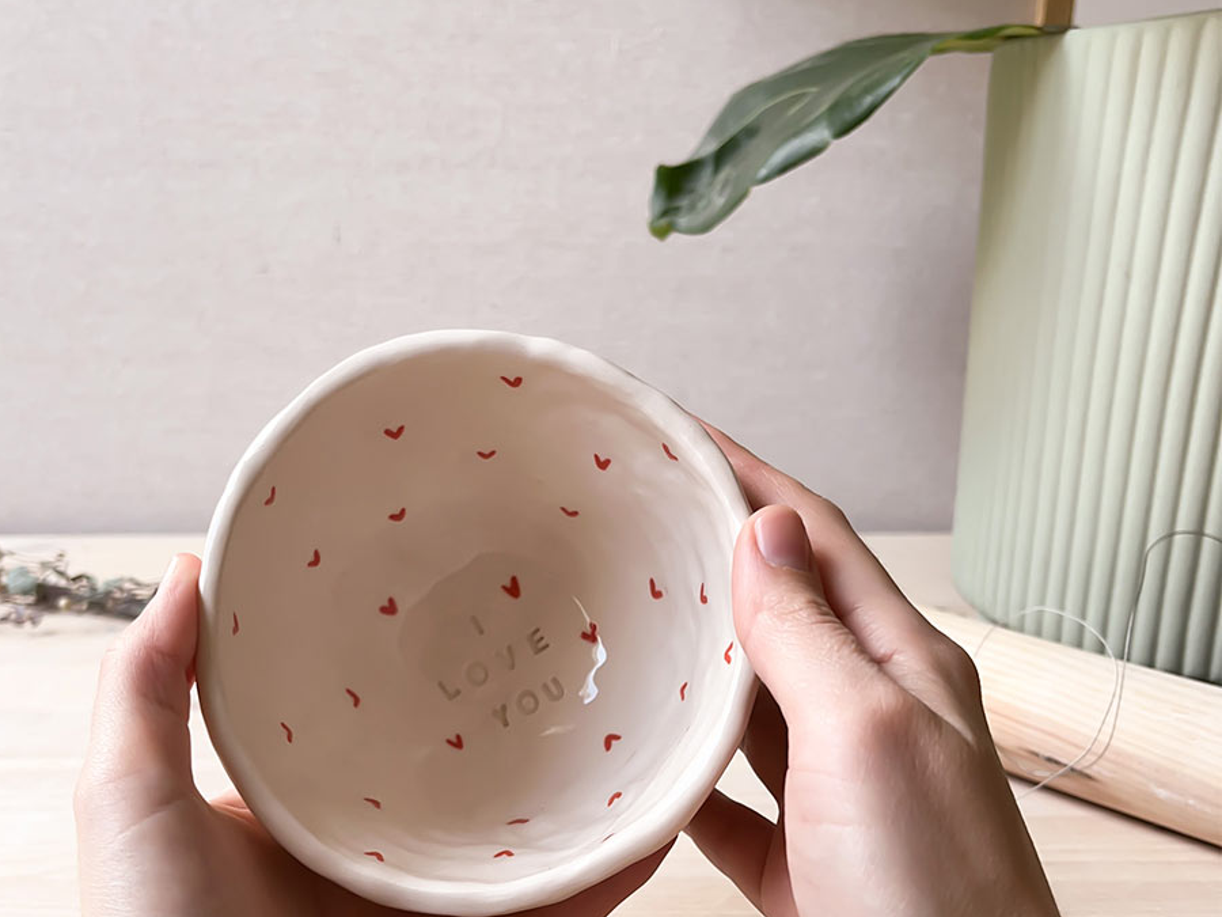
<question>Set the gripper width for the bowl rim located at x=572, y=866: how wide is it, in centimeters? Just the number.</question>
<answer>11.6</answer>
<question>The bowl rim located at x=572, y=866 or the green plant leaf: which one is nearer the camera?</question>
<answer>bowl rim</answer>
